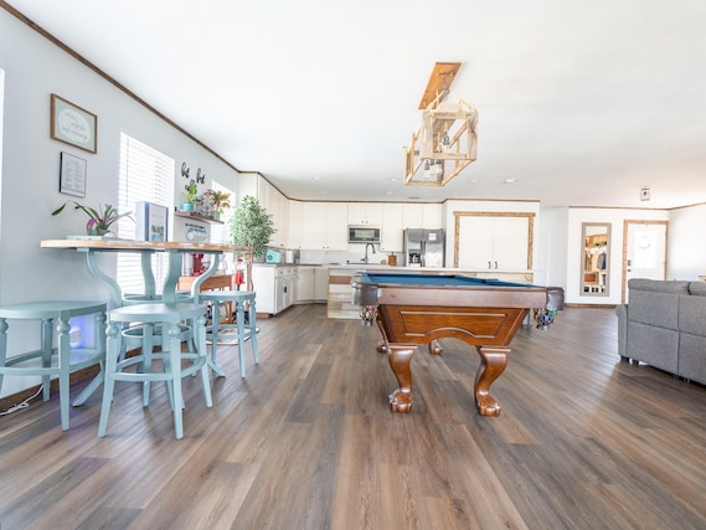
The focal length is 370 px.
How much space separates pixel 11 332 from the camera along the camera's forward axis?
2261mm

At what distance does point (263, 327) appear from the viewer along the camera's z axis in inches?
203

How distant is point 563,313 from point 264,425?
723cm

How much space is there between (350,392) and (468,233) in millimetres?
6047

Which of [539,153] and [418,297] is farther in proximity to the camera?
[539,153]

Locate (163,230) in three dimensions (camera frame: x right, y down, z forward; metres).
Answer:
(-1.59, -0.29, 3.06)

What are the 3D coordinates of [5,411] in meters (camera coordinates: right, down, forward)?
(-2.08, 0.88, 2.18)

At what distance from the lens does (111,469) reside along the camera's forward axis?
1599 millimetres

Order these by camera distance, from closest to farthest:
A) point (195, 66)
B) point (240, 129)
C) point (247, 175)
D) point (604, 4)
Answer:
1. point (604, 4)
2. point (195, 66)
3. point (240, 129)
4. point (247, 175)

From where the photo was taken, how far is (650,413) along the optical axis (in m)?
2.39

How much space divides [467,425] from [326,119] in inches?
121

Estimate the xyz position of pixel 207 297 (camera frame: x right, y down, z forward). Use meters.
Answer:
(-1.21, 0.27, 3.04)

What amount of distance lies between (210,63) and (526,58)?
2.29 metres

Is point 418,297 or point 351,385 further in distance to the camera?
point 351,385

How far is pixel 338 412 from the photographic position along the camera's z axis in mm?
2284

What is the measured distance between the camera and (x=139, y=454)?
1730mm

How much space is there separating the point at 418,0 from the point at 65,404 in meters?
2.93

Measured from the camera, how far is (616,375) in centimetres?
324

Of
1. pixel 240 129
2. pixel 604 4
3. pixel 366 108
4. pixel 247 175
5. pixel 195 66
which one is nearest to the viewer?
pixel 604 4

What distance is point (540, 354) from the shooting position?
154 inches

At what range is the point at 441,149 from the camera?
2768mm

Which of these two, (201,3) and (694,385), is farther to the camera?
(694,385)

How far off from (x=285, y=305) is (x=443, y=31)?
5394 mm
